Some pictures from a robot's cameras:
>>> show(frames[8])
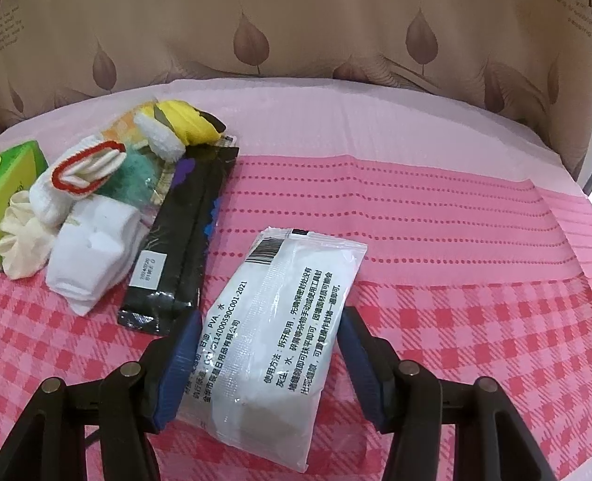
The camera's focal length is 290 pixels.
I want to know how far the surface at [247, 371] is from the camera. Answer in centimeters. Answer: Approximately 10.1 cm.
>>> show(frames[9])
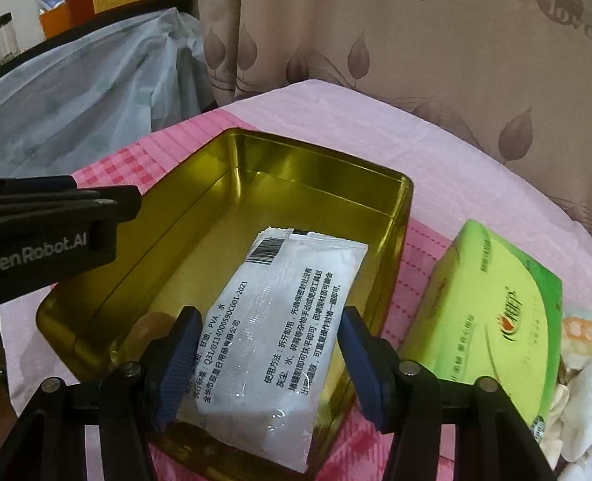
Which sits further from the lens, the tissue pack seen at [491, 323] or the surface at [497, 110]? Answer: The farther one is the surface at [497, 110].
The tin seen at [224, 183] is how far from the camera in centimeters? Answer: Depth: 26.8 cm.
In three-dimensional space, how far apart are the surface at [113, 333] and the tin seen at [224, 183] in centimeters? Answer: roughly 17.0 cm
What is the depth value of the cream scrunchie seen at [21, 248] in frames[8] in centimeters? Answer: Looks like 14.8 cm.
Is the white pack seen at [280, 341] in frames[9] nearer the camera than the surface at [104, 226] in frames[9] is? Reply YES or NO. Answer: NO.
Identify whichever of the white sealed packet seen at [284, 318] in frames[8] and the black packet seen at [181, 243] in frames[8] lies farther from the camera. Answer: The black packet, it's more distant.
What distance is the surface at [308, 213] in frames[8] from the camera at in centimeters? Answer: Looks like 21.1 cm.
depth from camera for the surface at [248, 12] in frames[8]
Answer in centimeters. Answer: It's about 28.8 cm away.
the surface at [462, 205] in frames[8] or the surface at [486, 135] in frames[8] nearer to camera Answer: That would be the surface at [462, 205] in frames[8].
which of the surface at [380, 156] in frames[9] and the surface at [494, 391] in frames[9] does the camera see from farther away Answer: The surface at [380, 156] in frames[9] sits farther back.
